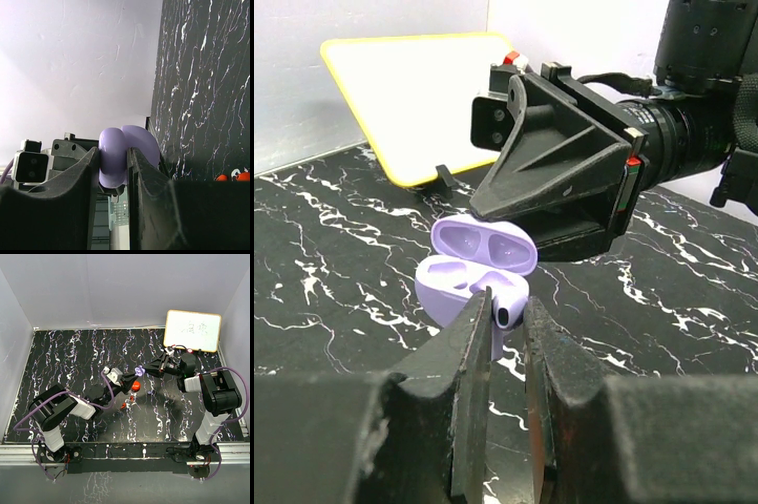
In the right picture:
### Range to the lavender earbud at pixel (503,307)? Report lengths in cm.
It's about 14.2 cm away.

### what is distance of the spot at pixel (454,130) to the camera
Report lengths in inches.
I'd say 21.2 in.

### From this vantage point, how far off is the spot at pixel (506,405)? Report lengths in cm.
29.7 cm from the camera.

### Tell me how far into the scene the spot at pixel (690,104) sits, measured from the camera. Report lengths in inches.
10.1 in, roughly.

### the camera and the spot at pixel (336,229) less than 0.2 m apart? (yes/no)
No

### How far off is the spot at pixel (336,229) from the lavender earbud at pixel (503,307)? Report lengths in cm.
35.2 cm or so.

